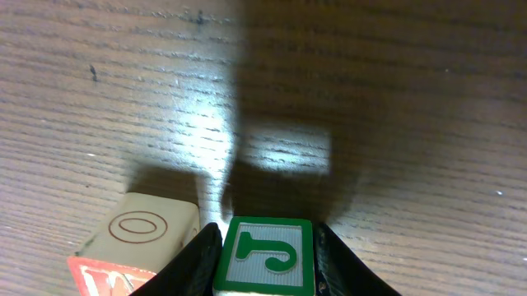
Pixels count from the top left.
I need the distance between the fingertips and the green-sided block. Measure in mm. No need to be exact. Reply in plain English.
About 15 millimeters from the green-sided block.
